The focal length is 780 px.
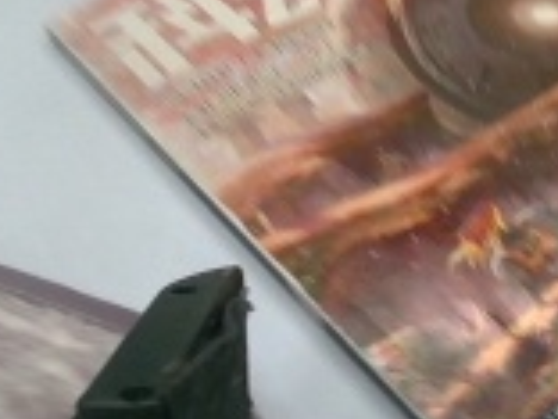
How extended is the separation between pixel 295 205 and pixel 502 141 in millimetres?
60

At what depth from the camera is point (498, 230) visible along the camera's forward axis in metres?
0.188

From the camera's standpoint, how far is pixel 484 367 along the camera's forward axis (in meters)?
0.163

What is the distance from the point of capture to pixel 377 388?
0.169 meters

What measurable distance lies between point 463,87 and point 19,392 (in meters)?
0.144

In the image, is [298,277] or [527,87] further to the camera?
[527,87]

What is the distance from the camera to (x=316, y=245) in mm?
191

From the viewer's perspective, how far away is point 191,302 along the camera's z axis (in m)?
0.094

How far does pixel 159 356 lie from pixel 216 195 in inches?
5.10

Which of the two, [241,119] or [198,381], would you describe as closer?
[198,381]

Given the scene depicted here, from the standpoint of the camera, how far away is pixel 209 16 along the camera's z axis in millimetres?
261

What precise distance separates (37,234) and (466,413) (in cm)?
12.2

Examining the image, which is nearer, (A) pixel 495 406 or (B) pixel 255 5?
(A) pixel 495 406

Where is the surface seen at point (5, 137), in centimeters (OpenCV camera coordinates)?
(-7.9, -2.0, 24.0)

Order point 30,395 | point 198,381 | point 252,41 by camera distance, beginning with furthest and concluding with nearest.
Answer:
point 252,41 → point 30,395 → point 198,381

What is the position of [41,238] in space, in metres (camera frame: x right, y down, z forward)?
(-0.061, 0.008, 0.211)

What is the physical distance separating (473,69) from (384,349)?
9.9 cm

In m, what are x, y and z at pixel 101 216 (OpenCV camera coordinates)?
(-0.047, 0.002, 0.214)

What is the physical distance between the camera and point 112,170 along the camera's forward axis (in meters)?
0.226

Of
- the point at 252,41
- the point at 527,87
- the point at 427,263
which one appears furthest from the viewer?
the point at 252,41

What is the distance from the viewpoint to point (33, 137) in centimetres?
23.9

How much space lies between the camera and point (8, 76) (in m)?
0.261

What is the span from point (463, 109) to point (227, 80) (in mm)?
70
